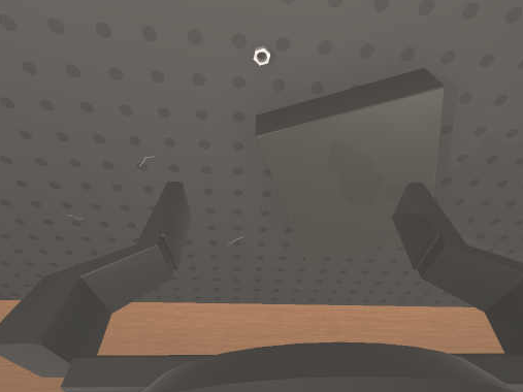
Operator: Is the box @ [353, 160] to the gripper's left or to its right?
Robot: Right.
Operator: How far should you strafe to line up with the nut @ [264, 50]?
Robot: 0.011 m left.
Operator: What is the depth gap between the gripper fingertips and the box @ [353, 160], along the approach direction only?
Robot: 0.086 m.
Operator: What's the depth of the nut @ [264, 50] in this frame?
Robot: 0.173 m.
